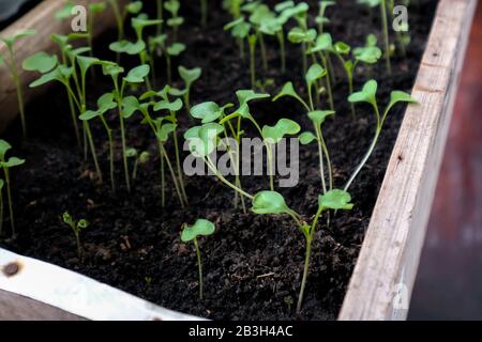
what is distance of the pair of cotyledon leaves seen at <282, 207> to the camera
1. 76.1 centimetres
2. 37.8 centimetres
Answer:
2. 37.8 centimetres
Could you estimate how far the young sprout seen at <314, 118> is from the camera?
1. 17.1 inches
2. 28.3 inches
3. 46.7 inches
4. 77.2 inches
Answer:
1. 17.1 inches
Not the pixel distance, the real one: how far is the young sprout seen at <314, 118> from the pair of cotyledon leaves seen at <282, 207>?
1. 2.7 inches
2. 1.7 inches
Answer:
1. 2.7 inches
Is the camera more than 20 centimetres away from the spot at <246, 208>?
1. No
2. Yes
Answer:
2. Yes
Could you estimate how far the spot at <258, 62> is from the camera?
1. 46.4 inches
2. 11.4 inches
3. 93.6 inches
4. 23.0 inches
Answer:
4. 23.0 inches
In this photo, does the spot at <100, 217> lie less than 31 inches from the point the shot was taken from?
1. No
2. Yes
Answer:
2. Yes
